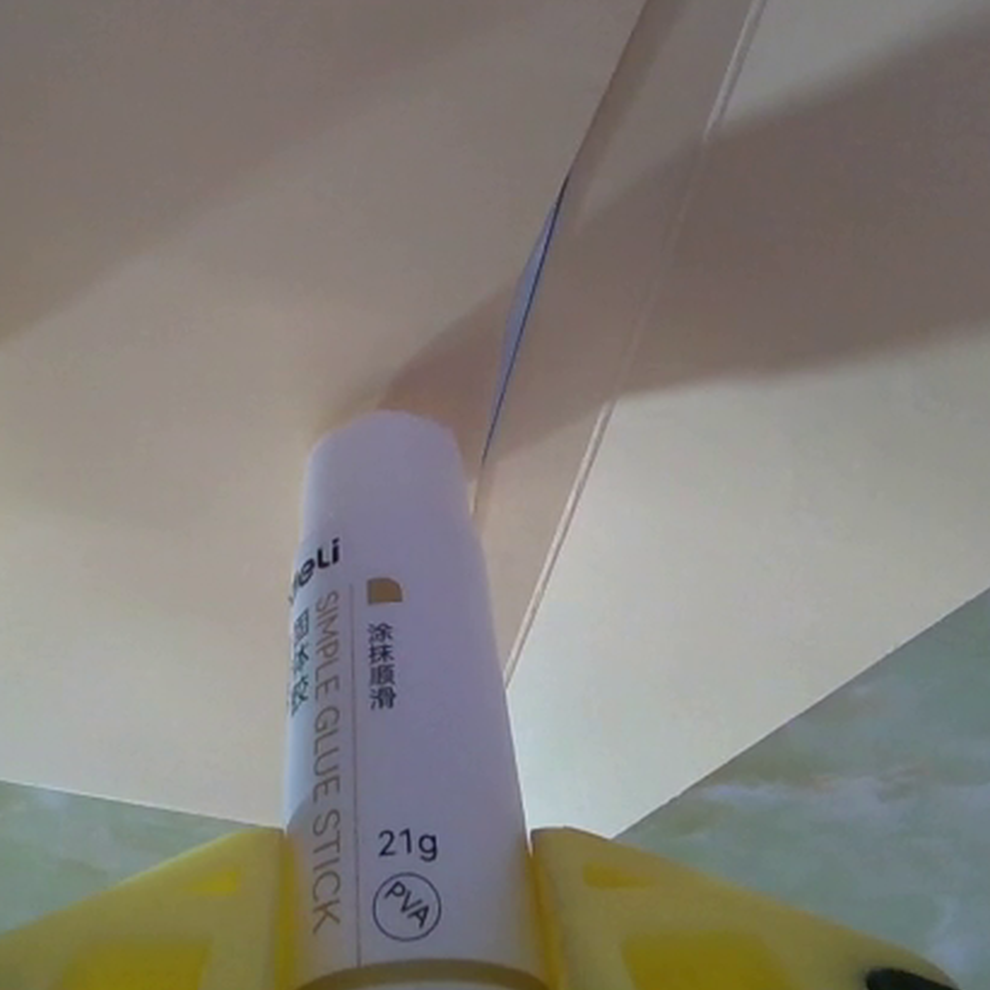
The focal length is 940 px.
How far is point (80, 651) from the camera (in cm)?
15.9
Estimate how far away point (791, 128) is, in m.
0.118
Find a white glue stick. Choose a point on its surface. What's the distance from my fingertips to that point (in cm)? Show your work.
Where the fingertips would meet: pixel (414, 875), depth ≈ 9.3 cm
White glue stick: pixel (415, 974), depth ≈ 7.2 cm
Forward = object depth − fingertip depth = 7.2 − 9.3 = -2.1 cm
Right of the fingertips ≈ 0.0 cm
Down from the fingertips ≈ 0.0 cm
Total distance = √(forward² + right² + down²) = √((-2.1)² + 0.0² + 0.0²) = 2.1 cm
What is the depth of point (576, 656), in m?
0.162
